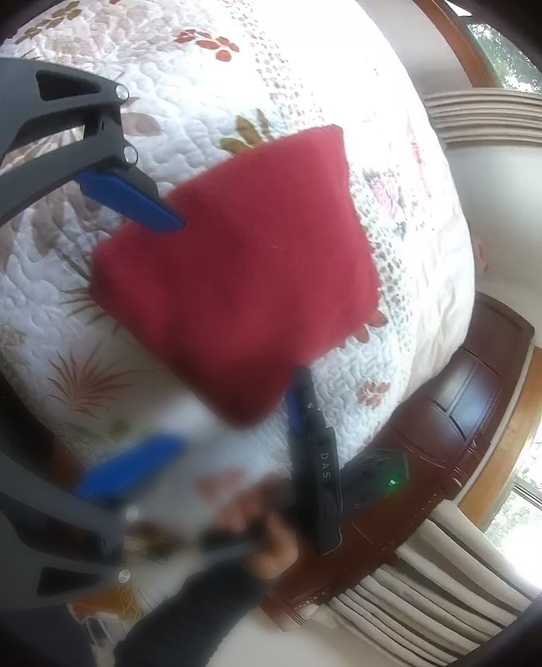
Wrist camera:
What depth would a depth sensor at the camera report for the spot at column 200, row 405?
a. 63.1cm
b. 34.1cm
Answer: b
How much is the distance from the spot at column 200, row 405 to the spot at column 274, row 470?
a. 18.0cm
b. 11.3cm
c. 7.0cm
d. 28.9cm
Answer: a
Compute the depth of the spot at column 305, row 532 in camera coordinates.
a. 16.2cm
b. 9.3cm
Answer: a
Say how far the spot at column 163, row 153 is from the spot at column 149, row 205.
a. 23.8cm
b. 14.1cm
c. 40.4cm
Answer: b
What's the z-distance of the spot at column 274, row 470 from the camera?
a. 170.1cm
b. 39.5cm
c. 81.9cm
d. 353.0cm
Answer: b
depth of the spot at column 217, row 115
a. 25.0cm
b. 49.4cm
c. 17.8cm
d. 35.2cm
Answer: c
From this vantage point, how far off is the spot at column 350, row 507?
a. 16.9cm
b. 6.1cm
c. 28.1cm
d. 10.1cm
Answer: a
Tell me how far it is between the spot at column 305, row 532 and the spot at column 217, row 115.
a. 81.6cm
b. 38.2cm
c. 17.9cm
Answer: b
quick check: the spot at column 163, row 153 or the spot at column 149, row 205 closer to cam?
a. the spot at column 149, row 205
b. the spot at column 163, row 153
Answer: a
